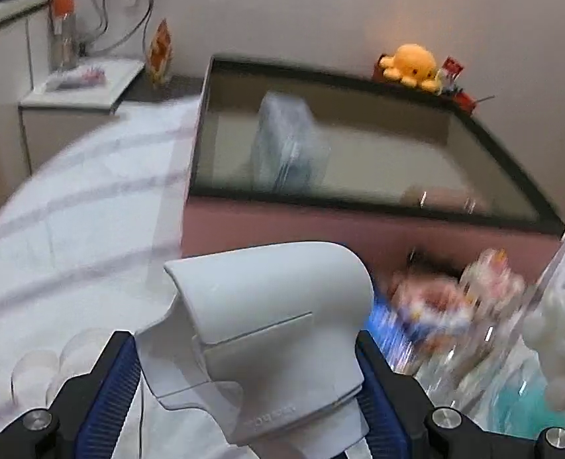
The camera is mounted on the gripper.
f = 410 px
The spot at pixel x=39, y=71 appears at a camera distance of 105.3 centimetres.
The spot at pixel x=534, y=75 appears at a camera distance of 138.4 centimetres.
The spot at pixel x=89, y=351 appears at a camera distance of 17.7 centimetres.
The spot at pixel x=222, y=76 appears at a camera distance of 39.7 centimetres.
